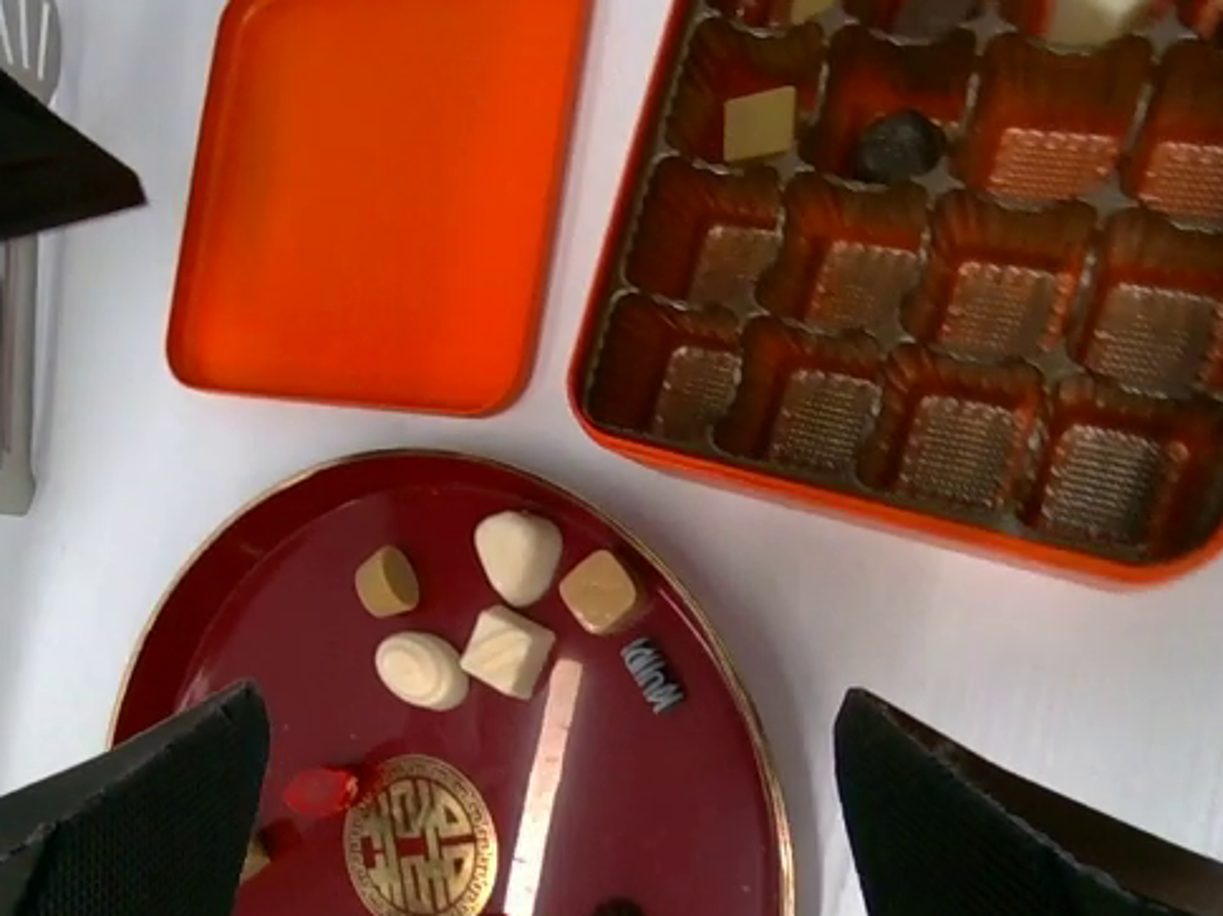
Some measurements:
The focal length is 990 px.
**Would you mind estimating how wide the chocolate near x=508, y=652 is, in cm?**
~2.8 centimeters.

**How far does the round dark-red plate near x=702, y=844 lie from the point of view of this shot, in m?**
~0.333 meters.

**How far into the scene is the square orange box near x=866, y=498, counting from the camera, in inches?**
~10.3 inches.

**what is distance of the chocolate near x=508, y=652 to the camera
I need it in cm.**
~35.2 centimeters.

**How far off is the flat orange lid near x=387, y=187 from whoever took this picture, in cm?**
~40.7 centimeters.

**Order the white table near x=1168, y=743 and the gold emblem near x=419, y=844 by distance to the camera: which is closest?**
The white table.

